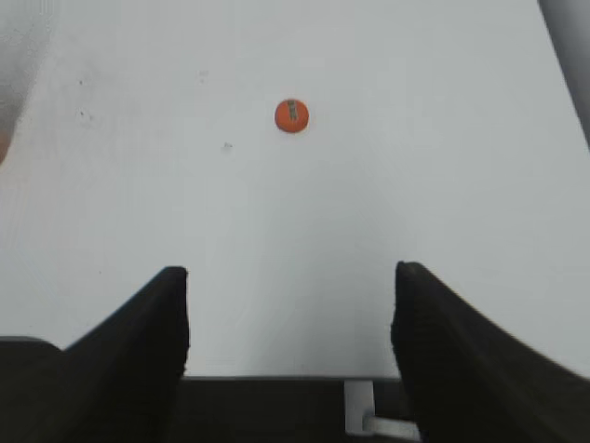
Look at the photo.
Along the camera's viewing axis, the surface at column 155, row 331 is 10 centimetres out.
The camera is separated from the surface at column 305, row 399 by 31 centimetres.
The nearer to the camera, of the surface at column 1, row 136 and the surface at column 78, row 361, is the surface at column 78, row 361.
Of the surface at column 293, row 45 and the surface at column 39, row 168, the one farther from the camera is the surface at column 293, row 45.
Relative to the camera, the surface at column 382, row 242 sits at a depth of 35 centimetres.
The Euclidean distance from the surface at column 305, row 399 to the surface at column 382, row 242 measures 12 centimetres.
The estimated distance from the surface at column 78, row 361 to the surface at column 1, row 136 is 37 centimetres.
